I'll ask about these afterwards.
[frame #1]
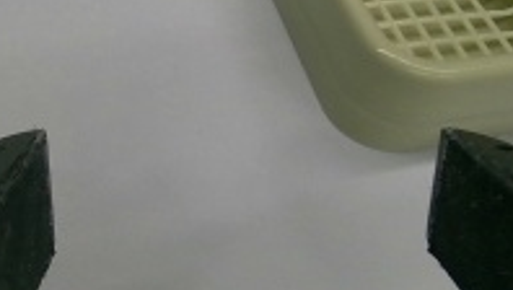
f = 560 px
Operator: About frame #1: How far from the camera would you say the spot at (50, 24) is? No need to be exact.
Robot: 18 cm
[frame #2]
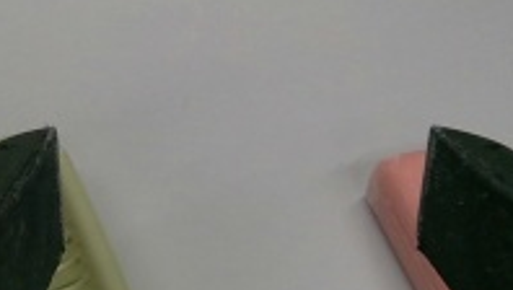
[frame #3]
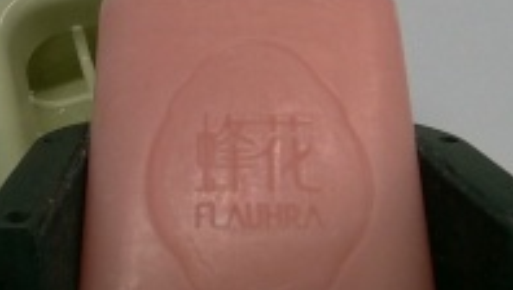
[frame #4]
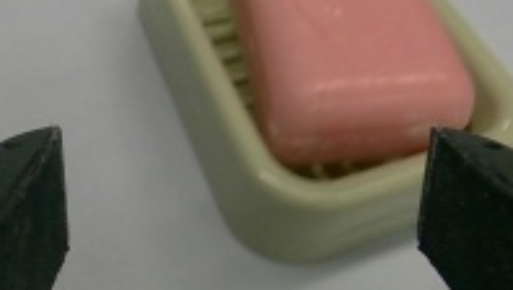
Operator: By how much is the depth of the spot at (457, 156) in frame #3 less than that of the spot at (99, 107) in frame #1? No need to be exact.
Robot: 8 cm
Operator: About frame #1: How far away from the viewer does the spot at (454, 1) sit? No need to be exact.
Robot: 20 cm
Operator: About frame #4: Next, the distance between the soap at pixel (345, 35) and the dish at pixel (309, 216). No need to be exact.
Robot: 5 cm
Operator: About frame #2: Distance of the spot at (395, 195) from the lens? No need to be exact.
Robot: 24 cm
